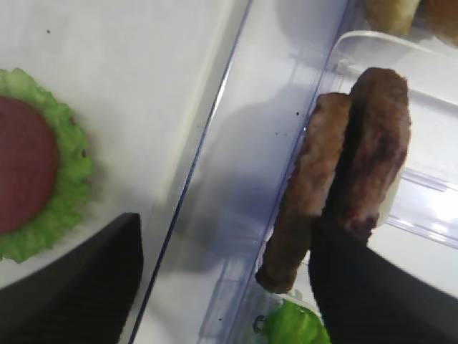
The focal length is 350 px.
Q: Sliding the camera sideways to get the lettuce at [37, 236] out of the shot quickest, which way should it move, left or right?
A: right
Q: Seen from the wrist camera, if a straight sideways move brings the gripper against the lettuce at [37, 236], which side of the lettuce at [37, 236], left or right, gets touched?
A: right
